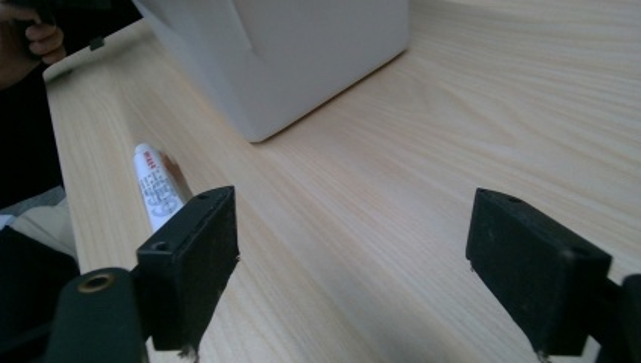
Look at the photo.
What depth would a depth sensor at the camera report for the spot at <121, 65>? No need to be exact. I'd estimate 42 centimetres.
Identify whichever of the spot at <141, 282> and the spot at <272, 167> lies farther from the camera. The more distant is the spot at <272, 167>.
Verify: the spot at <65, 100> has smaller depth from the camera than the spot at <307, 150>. no
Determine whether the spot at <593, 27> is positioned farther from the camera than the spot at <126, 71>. no
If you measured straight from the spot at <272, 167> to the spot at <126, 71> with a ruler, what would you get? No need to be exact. Straight line: 30 centimetres.
